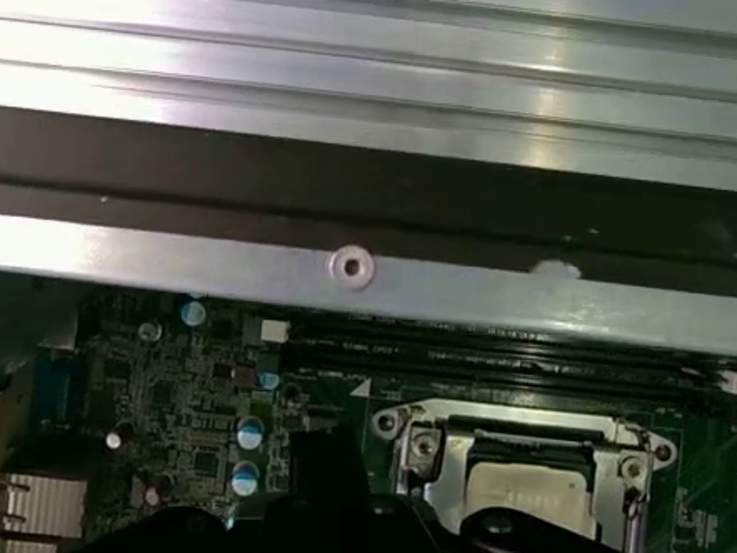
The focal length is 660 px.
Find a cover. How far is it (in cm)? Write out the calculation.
Pixel: (516, 428)
Edges: (393, 456), (649, 489)
Span in pixels = √((649 − 393)² + (489 − 456)²) = 258 px
True span ≈ 8.5 cm
Depth = focal length × true span / span in pixels = 660 × 8.5 / 258 = 21.7 cm
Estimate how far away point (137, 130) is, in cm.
7.3
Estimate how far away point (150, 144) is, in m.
0.073
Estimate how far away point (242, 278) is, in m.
0.074
